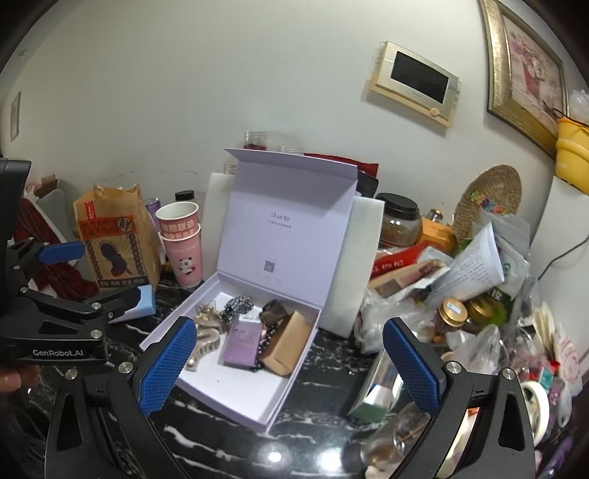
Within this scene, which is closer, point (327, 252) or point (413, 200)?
point (327, 252)

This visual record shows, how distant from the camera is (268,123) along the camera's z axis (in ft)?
1.678

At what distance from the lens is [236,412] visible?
22.4 centimetres

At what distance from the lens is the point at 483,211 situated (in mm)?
361

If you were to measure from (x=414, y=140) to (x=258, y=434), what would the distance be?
2.283 ft

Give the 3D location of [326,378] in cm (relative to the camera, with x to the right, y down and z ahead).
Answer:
(6.0, 20.8, 32.8)

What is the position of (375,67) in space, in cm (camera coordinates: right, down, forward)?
(20.5, -44.3, 38.3)

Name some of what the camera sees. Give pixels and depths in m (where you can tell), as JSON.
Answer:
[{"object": "cream-framed intercom panel", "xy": [416, 83], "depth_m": 0.372}, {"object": "woven straw hat", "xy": [486, 199]}]

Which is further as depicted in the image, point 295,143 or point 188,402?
point 295,143

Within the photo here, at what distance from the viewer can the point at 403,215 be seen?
0.465 metres

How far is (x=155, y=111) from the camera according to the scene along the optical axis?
0.512 metres

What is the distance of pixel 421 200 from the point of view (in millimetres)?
554

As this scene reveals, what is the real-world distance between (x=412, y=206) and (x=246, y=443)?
0.562 m

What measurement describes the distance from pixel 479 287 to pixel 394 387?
23.2cm

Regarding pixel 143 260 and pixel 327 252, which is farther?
pixel 143 260

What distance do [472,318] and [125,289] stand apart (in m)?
0.499

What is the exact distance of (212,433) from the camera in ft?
0.753

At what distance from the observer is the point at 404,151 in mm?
495
